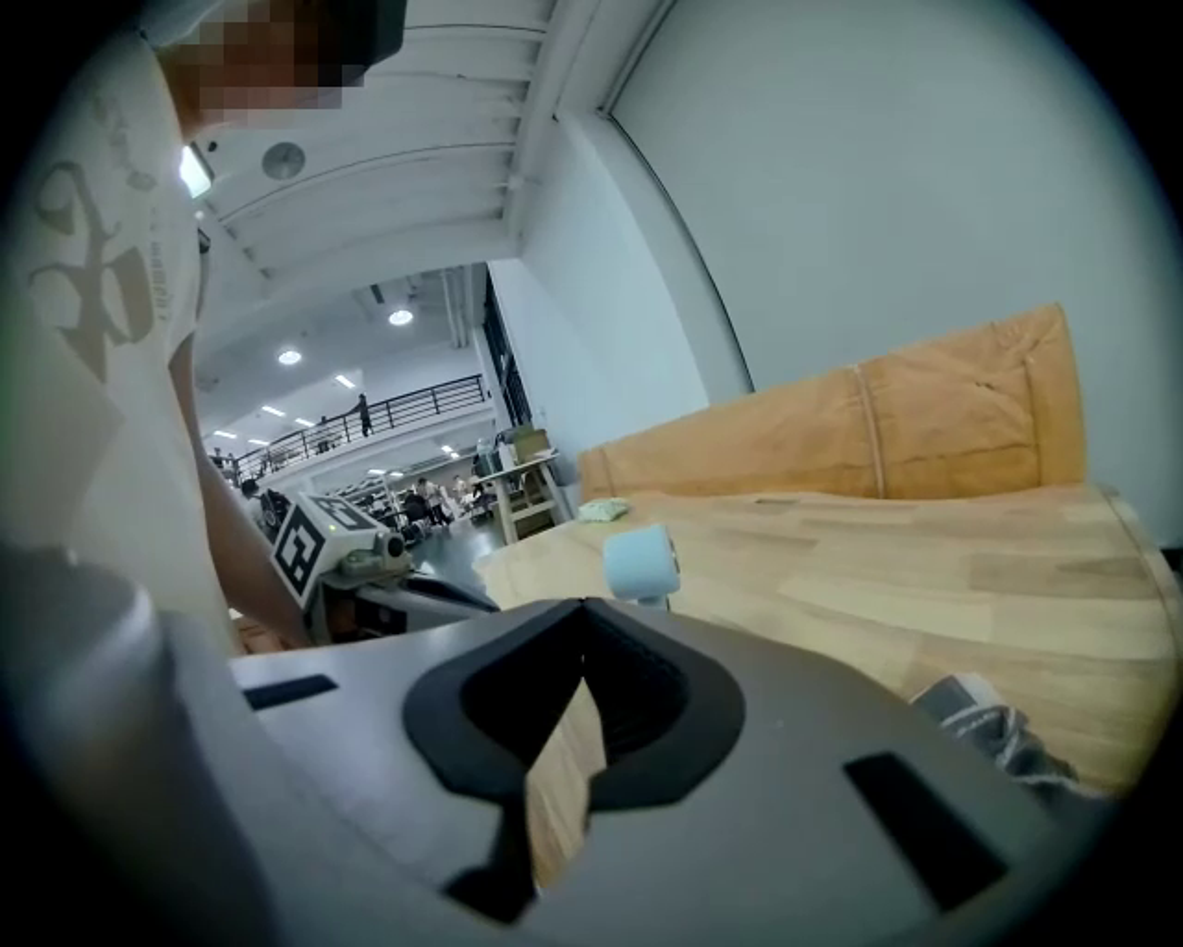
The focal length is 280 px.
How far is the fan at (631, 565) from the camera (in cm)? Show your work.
Real size ≈ 6.0 cm
Edge pixels: (603, 565), (679, 565)
Size in the image = 679 − 603 = 76 px
Distance = focal length × real size / size in the image = 280 × 6.0 / 76 = 22.1 cm
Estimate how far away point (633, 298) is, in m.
0.98
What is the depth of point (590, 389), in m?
1.59
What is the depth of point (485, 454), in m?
1.88
